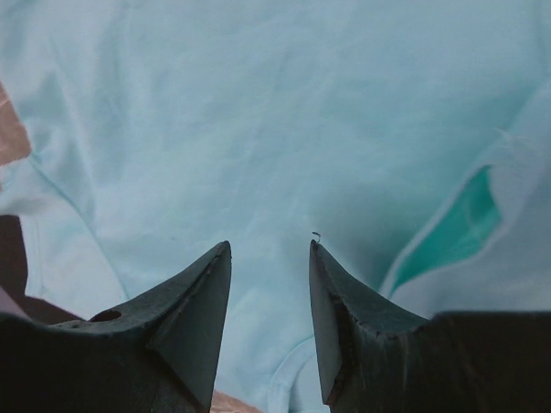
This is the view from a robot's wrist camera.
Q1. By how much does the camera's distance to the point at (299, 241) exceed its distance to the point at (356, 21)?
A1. approximately 0.057 m

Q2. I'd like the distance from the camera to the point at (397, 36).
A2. approximately 0.133 m

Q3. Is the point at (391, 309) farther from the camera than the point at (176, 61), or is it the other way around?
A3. the point at (176, 61)

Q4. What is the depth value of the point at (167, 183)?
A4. approximately 0.217 m

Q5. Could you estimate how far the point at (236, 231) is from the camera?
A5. approximately 0.209 m

